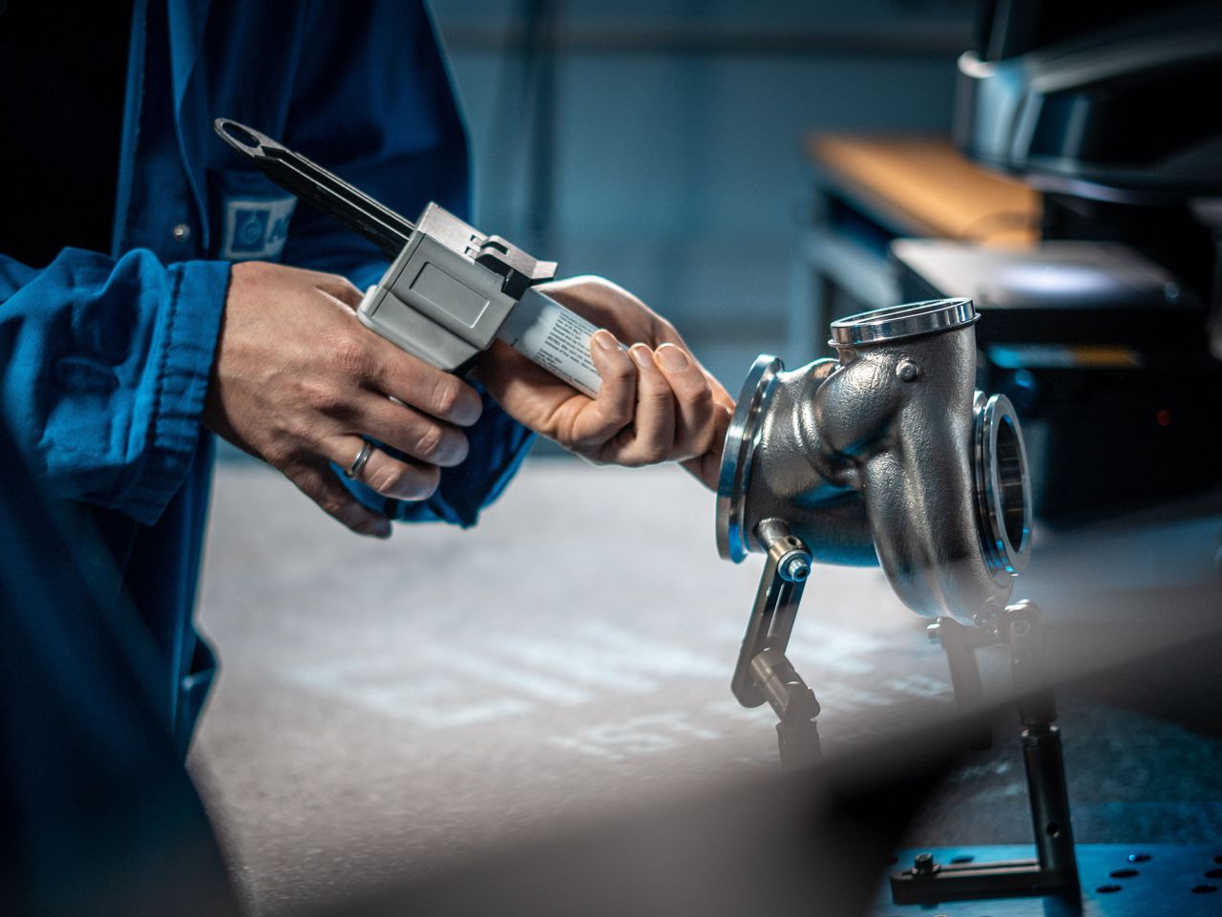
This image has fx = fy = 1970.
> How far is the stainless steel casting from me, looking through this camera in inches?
I'd say 34.0 inches.
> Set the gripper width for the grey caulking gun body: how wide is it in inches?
Something like 2.5 inches.
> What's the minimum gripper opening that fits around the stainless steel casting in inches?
Looks like 5.6 inches.
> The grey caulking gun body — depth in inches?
Maybe 35.7 inches.
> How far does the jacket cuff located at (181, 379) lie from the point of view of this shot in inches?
Roughly 36.8 inches from the viewpoint.
